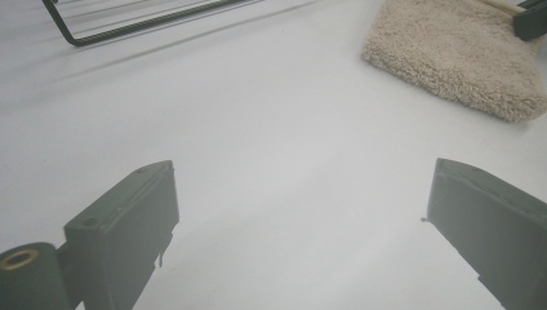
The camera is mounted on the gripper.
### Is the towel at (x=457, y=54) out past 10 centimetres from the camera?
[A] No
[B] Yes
[B] Yes

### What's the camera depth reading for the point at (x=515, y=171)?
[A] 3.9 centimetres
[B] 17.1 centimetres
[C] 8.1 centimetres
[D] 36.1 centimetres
[B] 17.1 centimetres

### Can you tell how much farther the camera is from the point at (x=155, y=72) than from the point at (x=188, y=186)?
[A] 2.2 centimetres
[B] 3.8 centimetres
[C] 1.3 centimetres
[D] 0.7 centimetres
[B] 3.8 centimetres

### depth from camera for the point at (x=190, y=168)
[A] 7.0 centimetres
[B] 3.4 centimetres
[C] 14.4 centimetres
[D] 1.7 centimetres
[C] 14.4 centimetres

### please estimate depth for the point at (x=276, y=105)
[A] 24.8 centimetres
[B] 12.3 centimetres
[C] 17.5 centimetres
[C] 17.5 centimetres

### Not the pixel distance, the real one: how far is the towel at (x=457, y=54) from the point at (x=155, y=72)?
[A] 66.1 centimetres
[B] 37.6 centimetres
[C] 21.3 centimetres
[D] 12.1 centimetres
[C] 21.3 centimetres

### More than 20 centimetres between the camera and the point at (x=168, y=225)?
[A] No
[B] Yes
[A] No

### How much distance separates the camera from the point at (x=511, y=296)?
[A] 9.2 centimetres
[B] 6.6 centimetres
[B] 6.6 centimetres

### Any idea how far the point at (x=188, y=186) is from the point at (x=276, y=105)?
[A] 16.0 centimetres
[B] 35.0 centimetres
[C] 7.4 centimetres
[C] 7.4 centimetres

